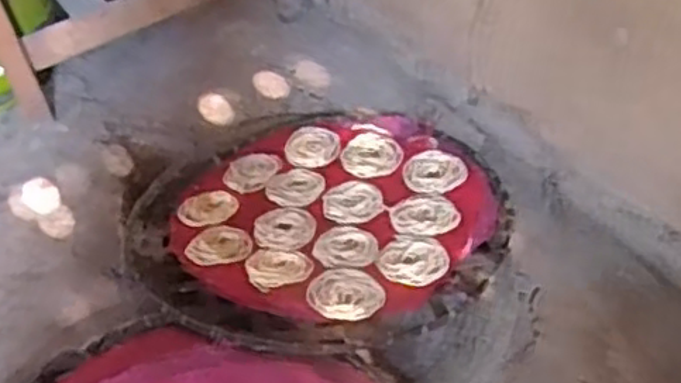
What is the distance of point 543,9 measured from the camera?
86.7 cm

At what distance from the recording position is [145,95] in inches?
48.33

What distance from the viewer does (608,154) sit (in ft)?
2.811

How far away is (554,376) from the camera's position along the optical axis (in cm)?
78.8

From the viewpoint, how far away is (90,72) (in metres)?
1.271

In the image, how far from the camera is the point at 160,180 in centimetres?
107.7

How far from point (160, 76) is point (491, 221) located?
22.86 inches

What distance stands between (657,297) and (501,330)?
154mm

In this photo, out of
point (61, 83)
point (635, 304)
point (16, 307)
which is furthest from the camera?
point (61, 83)

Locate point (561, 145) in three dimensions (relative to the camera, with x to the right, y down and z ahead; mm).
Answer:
(234, -48, 917)

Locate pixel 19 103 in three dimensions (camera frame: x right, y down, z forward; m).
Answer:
(-0.442, -0.121, 1.172)

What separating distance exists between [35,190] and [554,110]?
643 millimetres

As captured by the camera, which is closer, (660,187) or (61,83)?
(660,187)

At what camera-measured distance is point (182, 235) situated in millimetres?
934

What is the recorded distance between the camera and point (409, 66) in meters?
1.150

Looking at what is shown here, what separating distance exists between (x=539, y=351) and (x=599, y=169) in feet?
0.651

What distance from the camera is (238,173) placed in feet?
3.395

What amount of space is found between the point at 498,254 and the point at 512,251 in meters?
0.030

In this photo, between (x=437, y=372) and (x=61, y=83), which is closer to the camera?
(x=437, y=372)

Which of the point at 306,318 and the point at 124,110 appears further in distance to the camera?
the point at 124,110

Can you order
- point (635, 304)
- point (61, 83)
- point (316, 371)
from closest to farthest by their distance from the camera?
1. point (316, 371)
2. point (635, 304)
3. point (61, 83)

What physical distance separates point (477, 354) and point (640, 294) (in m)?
0.173

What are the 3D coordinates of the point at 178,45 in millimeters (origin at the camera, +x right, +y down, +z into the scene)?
(-245, -220, 1299)
